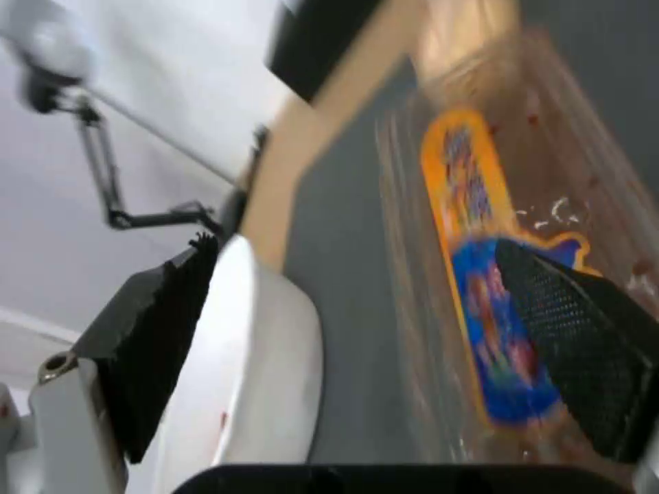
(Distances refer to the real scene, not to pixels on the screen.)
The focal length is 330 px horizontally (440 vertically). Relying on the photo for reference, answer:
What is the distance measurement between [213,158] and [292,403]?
760 mm

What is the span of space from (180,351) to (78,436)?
1.49 inches

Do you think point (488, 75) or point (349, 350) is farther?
point (349, 350)

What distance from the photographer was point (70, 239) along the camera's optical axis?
3.363 feet

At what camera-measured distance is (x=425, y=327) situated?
0.25 meters

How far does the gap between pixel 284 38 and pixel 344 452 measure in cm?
45.6

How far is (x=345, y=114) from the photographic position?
470 millimetres

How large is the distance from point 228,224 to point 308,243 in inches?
14.87

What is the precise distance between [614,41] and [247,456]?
0.31m

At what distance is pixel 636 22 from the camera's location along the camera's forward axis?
0.611 feet

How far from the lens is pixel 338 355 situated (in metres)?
0.32

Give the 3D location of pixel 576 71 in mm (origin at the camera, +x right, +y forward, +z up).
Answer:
(151, 206, 80)

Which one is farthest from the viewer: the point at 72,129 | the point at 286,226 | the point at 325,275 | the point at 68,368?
the point at 72,129

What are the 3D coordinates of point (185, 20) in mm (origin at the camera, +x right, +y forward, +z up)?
(-291, 671, 334)

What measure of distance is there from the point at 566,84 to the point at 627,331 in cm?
18.1

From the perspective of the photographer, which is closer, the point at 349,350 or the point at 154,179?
the point at 349,350

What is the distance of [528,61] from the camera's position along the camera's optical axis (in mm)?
234

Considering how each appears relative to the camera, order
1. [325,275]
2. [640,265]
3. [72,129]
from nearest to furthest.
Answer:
[640,265], [325,275], [72,129]

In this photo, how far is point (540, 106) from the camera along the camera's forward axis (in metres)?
0.21

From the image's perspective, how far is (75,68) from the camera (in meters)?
0.58

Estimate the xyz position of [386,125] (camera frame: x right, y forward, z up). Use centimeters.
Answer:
(6.1, 37.2, 9.8)

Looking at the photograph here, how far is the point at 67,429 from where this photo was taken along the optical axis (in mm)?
61

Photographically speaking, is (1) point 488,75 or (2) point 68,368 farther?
(1) point 488,75
